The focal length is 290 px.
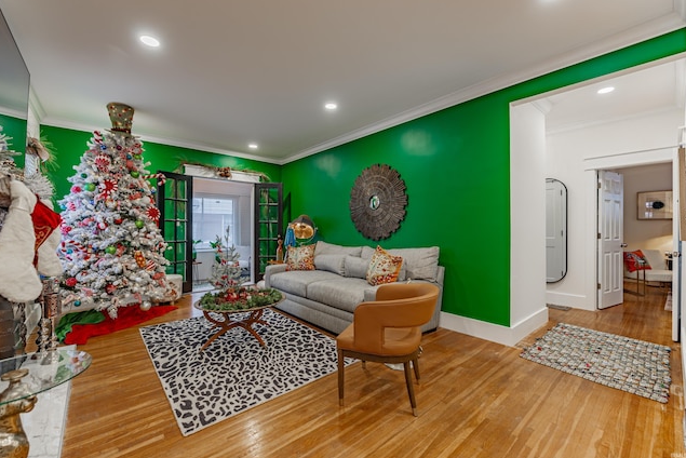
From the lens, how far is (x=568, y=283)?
452 centimetres

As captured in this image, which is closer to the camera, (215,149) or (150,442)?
(150,442)

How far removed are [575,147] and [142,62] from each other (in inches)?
224

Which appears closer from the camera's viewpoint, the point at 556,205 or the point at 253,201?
the point at 556,205

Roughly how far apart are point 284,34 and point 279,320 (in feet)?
10.2

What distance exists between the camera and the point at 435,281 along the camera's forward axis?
3.44m

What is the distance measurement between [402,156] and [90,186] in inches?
158

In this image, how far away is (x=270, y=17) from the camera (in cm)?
217

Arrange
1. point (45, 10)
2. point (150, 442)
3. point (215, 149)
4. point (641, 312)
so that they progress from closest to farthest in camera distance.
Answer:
point (150, 442)
point (45, 10)
point (641, 312)
point (215, 149)

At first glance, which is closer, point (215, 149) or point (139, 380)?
point (139, 380)

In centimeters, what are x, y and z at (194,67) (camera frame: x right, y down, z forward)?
(-144, -157, 286)

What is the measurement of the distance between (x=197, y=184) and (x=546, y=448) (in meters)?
6.90

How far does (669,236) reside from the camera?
5.87 m

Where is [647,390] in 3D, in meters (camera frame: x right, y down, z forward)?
(2.26, 1.20, 2.18)

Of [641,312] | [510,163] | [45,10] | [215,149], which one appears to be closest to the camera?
[45,10]

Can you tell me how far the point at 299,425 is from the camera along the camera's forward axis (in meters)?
1.83

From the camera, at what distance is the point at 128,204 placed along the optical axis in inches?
147

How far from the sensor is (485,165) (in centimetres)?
324

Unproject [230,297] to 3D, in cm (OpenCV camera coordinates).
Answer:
(-116, 71, 303)

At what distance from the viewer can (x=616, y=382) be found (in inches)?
90.7

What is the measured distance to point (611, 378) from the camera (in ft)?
7.77

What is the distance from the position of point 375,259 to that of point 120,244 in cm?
322

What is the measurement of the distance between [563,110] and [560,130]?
80 centimetres
